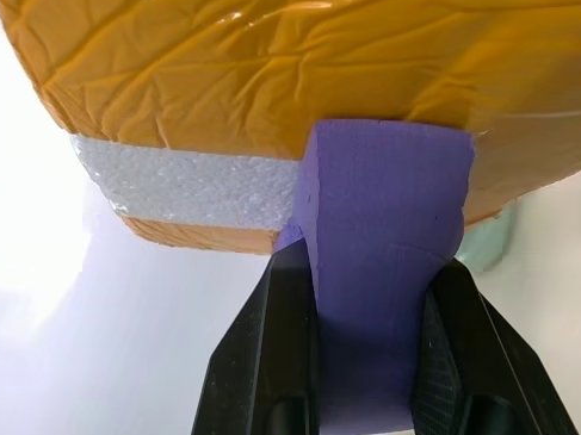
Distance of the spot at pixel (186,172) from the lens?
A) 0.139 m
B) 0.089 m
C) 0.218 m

B

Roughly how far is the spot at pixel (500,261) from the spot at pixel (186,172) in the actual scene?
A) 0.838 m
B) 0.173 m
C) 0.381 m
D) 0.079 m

C

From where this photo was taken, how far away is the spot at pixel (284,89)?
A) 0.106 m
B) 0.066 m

B

